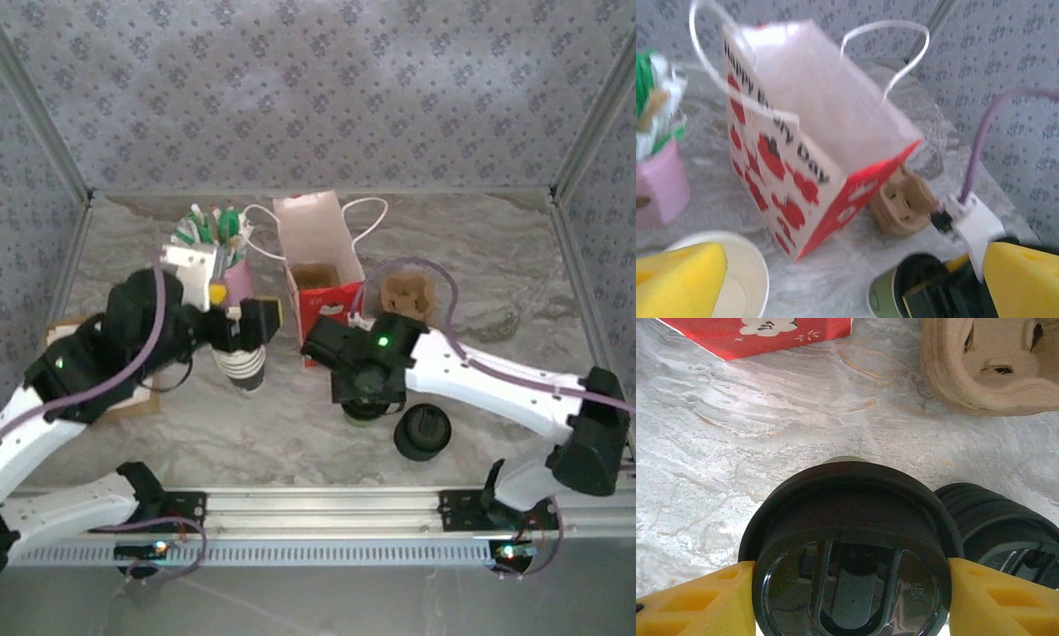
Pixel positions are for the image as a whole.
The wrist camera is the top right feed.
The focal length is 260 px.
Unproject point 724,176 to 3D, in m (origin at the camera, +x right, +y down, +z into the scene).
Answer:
(-0.219, 0.029, 0.447)

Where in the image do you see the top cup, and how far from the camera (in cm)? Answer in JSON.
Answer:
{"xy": [745, 285], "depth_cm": 27.5}

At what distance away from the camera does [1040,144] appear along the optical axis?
66.8cm

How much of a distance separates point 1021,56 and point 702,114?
30.25 inches

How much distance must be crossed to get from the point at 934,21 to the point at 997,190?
558mm

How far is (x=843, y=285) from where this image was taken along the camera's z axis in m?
0.419

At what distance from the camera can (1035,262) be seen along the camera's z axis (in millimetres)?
72

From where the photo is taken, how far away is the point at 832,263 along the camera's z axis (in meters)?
0.431

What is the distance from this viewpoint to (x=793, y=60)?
0.343 m

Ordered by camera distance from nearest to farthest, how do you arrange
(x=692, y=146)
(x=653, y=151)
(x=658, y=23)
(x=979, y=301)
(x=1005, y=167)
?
(x=979, y=301) → (x=653, y=151) → (x=692, y=146) → (x=658, y=23) → (x=1005, y=167)

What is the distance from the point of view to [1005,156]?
0.747 m

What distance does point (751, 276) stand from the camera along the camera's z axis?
0.791 feet

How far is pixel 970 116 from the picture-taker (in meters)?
0.814

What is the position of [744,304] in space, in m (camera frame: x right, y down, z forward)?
(-0.114, 0.156, 0.276)

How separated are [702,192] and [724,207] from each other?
1.76 inches

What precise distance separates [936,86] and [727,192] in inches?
29.54

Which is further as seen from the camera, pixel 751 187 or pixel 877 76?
pixel 877 76

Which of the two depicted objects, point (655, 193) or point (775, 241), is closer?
point (655, 193)
